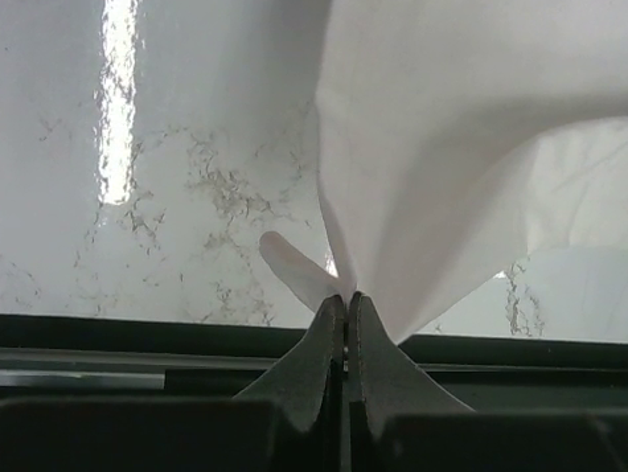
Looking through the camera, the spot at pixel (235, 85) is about 9.3 inches away.
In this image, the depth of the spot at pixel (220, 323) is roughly 11.3 inches.
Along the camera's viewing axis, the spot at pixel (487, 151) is 10.5 inches out.
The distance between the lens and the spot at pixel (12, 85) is 8.8 inches.
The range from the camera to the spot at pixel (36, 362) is 10.9 inches.
